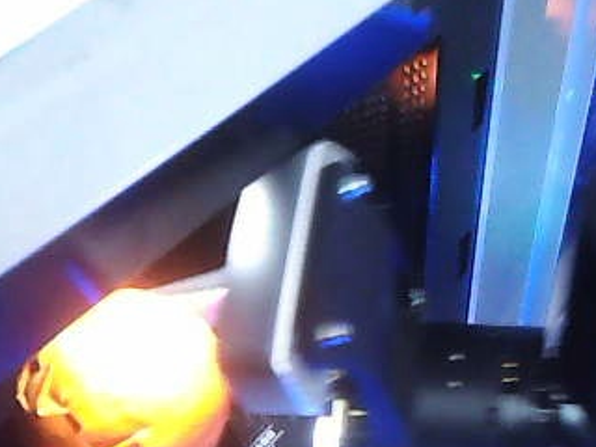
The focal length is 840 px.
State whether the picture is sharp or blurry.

blurry

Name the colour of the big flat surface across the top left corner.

pale grey or white

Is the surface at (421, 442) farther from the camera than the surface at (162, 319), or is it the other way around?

I think the surface at (162, 319).

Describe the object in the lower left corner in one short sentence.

It is a rounded, brightly lit yellow-orange object, too washed out to identify.

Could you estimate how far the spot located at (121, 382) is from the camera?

It's roughly 0.291 metres from the lens.

